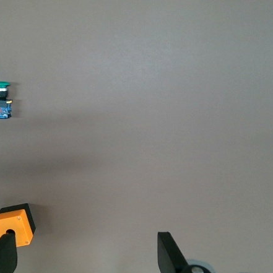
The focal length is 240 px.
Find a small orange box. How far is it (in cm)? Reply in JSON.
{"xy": [12, 225], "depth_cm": 54.8}
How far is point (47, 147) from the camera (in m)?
0.57
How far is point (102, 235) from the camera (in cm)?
63.6
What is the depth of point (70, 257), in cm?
65.1
